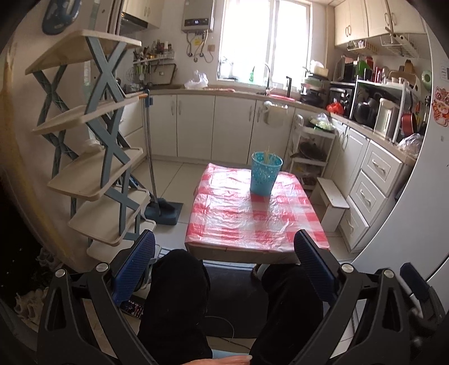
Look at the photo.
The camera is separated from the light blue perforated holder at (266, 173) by 67.6 centimetres.
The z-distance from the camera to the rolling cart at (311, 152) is 142.2 centimetres.
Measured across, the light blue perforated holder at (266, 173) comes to 11.0 centimetres.
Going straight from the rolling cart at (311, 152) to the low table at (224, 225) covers 124.6 centimetres.
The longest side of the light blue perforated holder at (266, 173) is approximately 20.1 centimetres.
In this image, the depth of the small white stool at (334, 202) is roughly 100.7 centimetres.
